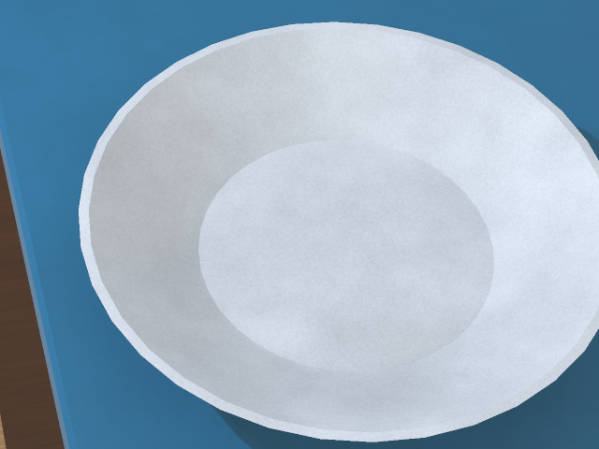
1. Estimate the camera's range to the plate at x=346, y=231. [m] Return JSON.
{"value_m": 0.494}
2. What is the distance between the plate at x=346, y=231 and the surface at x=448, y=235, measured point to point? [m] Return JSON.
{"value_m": 0.032}
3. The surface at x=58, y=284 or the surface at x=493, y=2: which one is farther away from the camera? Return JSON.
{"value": "surface at x=493, y=2"}
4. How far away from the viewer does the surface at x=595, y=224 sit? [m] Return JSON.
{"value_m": 0.480}
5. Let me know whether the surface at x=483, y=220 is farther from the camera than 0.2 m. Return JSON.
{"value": true}
